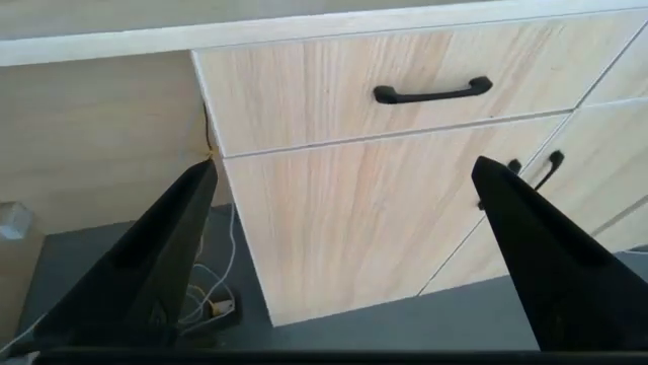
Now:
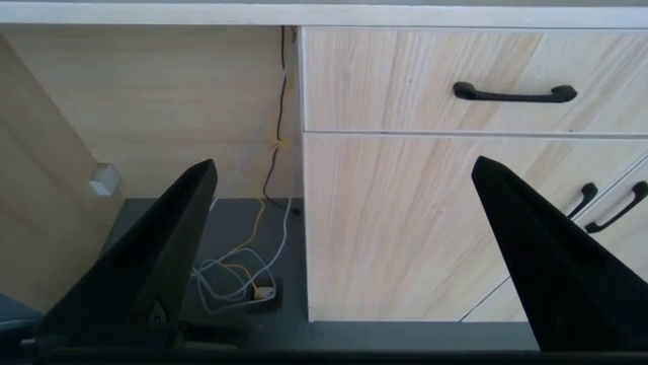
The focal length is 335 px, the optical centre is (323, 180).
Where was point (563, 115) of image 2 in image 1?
[482, 104]
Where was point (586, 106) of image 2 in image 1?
[502, 93]
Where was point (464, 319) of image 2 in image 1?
[421, 293]
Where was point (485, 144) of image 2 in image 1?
[415, 141]
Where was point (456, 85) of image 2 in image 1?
[375, 90]
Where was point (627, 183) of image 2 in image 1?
[544, 154]
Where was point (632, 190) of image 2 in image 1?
[549, 159]
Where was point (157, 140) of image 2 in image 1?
[69, 167]
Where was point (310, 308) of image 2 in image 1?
[272, 315]
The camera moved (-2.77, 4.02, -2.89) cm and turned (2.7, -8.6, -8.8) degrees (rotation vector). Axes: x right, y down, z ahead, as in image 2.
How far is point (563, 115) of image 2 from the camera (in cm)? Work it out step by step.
Match in image 1: (482, 104)
Lens distortion: small
Corrected for the turn = (482, 104) rotated by (-2.7, 8.6, 8.8) degrees = (557, 146)
Disparity in y = 146 - 115 = 31 px
Pixels from centre = 146 - 180 = -34 px
Depth = (focal length * move down - pixels from centre * move ahead) / disparity = (335 * 4.02 - (-34) * (-2.89)) / 31 = (1346.7 - 98.26) / 31 = 1248.44 / 31 = 40.3 cm
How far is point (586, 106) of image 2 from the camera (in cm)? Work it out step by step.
Match in image 1: (502, 93)
Lens distortion: small
Corrected for the turn = (502, 93) rotated by (-2.7, 8.6, 8.8) degrees = (582, 137)
Disparity in y = 137 - 106 = 31 px
Pixels from centre = 137 - 180 = -43 px
Depth = (focal length * move down - pixels from centre * move ahead) / disparity = (335 * 4.02 - (-43) * (-2.89)) / 31 = (1346.7 - 124.27) / 31 = 1222.43 / 31 = 39.4 cm
